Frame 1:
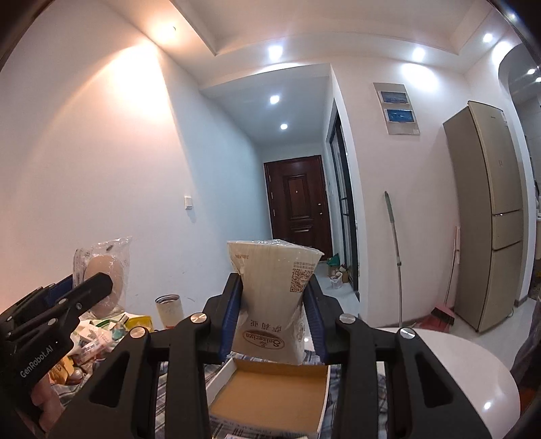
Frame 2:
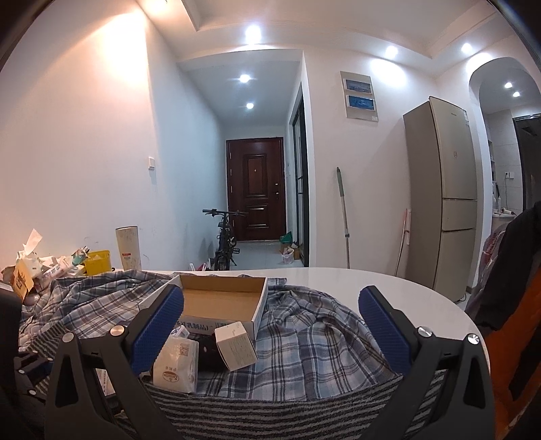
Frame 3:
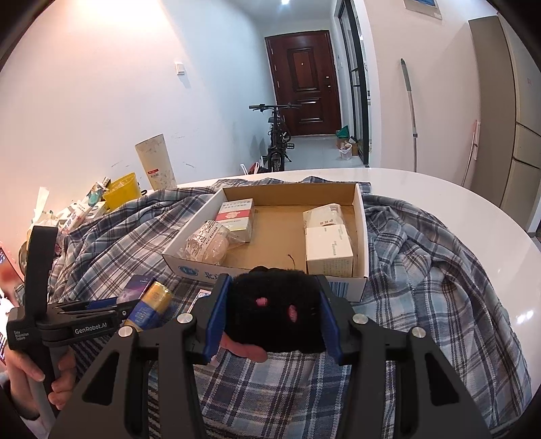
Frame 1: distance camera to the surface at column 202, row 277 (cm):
151.7
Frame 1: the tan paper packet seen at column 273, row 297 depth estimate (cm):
9.8
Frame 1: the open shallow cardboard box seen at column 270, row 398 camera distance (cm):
32.3
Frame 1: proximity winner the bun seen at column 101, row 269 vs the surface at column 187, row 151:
bun seen at column 101, row 269
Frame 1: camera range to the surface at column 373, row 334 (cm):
6.6
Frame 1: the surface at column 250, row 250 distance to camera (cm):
10.6
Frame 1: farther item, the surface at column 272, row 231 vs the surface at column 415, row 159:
surface at column 272, row 231
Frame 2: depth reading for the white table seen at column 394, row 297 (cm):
41.5
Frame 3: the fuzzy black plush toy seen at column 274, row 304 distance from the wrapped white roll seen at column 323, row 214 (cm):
19.0
